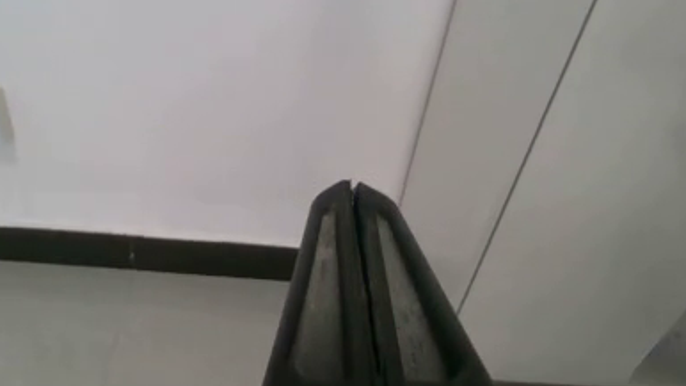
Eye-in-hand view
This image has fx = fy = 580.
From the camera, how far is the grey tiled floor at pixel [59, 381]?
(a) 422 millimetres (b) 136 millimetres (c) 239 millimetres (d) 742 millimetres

d

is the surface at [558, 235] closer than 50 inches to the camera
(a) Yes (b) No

a

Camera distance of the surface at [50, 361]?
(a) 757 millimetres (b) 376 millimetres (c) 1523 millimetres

a

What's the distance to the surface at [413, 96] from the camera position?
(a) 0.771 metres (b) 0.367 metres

a

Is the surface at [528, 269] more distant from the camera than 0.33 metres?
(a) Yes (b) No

a

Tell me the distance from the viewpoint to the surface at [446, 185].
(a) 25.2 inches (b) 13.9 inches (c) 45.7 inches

a

